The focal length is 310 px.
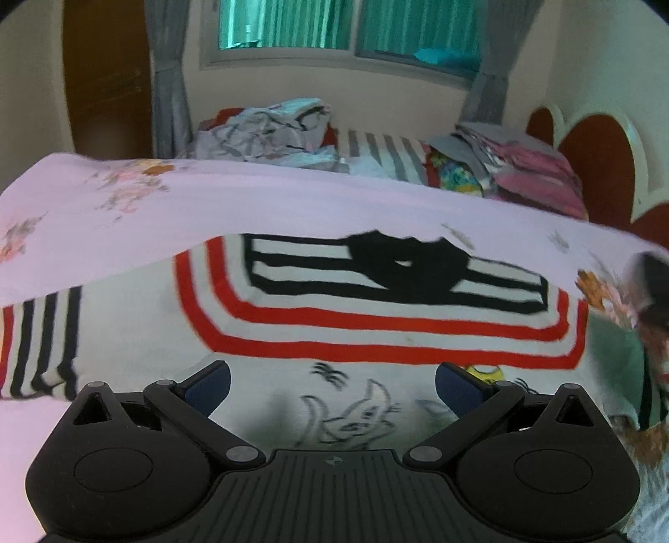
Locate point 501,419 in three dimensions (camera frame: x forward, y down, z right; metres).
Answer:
(0.073, 0.037, 0.047)

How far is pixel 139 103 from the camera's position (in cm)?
142.0

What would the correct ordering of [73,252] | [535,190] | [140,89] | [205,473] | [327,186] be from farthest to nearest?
[140,89], [535,190], [327,186], [73,252], [205,473]

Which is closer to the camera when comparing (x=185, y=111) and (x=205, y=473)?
(x=205, y=473)

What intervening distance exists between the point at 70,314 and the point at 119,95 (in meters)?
2.04

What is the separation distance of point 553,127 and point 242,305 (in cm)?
180.9

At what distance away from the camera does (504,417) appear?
0.07 metres

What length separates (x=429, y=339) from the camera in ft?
0.91

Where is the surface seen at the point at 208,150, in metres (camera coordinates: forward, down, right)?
(1.071, -0.549, -0.496)

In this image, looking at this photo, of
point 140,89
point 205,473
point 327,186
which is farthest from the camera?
point 140,89

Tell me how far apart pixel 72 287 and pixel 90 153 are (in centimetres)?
223.9

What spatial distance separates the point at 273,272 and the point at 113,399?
0.25 meters

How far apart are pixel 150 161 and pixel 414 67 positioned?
1565mm

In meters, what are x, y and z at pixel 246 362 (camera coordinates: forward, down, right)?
(0.243, 0.059, -0.072)

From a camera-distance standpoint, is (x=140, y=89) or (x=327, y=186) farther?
(x=140, y=89)

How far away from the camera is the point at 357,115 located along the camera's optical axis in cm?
157.3

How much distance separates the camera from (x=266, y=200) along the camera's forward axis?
1.380 feet

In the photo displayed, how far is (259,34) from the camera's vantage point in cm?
134.1

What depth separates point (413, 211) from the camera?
43.9 centimetres

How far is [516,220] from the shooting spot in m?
0.47

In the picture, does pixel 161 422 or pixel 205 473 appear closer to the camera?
pixel 205 473

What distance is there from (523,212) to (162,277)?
58.6 cm

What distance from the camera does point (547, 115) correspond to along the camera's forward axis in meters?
1.24
